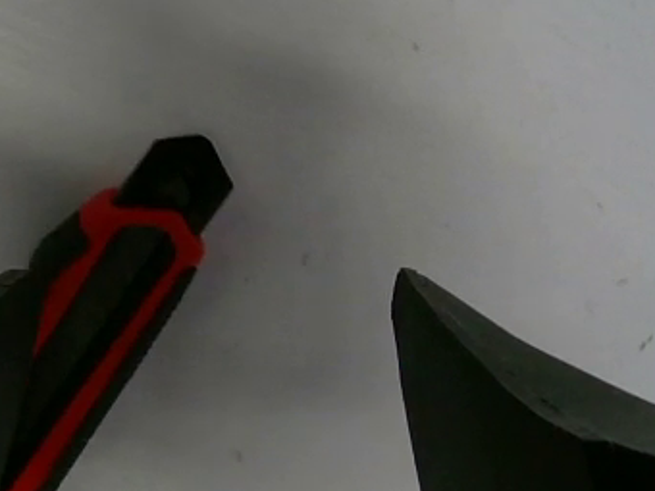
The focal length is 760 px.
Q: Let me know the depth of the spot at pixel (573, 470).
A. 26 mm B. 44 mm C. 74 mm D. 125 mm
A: C
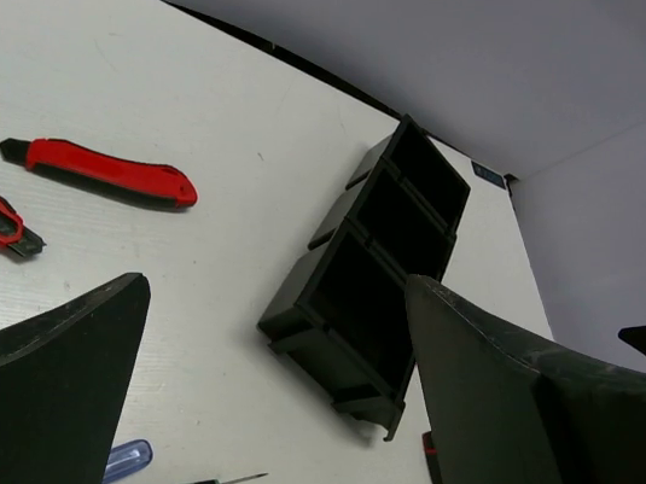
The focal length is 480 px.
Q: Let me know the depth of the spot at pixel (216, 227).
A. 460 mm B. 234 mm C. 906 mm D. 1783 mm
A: A
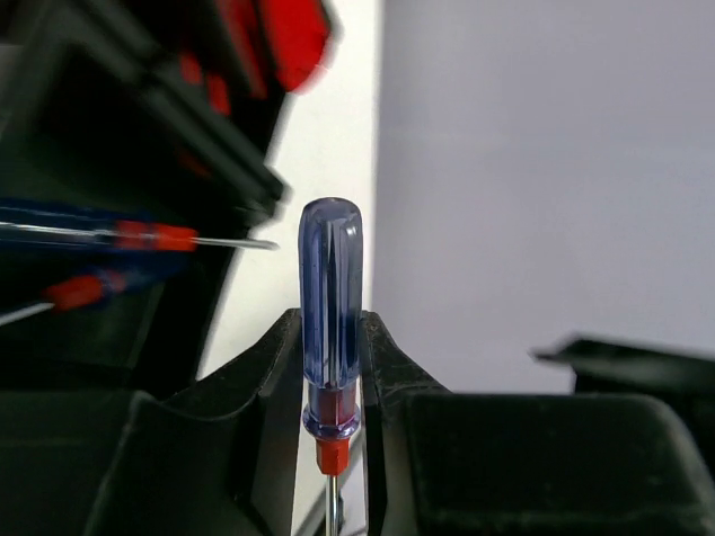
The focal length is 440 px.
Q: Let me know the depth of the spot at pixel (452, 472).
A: 30 mm.
